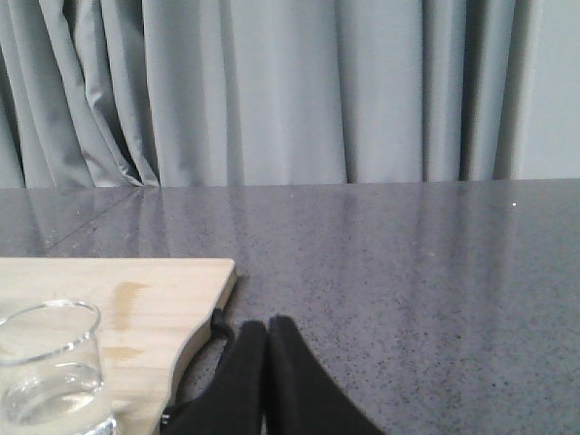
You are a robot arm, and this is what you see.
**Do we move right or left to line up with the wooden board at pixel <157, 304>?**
Left

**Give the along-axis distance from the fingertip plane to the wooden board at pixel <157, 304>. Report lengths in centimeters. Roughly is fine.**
20cm

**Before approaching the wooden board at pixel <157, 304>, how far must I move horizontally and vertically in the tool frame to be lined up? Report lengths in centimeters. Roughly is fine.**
Left: 8cm, down: 10cm

